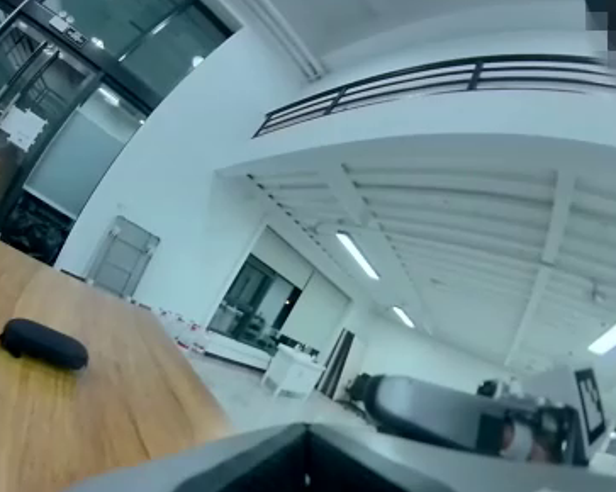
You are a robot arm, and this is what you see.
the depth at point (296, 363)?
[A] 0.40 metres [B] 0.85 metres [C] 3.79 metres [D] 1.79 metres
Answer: C
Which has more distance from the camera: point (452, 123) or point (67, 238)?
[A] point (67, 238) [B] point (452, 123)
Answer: A
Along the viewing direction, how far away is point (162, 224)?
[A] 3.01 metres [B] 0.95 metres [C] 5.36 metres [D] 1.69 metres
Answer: A
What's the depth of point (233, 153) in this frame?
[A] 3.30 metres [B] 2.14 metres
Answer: A
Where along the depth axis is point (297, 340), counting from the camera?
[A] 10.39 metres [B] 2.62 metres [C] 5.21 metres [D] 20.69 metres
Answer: C
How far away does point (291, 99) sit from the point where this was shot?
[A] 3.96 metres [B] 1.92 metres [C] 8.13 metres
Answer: A
